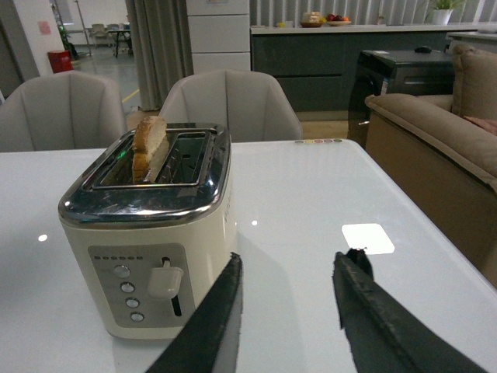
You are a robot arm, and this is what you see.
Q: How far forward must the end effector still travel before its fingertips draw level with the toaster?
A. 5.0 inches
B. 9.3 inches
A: A
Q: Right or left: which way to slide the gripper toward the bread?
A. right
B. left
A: B
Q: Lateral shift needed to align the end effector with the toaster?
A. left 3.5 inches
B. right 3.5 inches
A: A
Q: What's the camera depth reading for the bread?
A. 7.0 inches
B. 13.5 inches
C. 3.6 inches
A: B
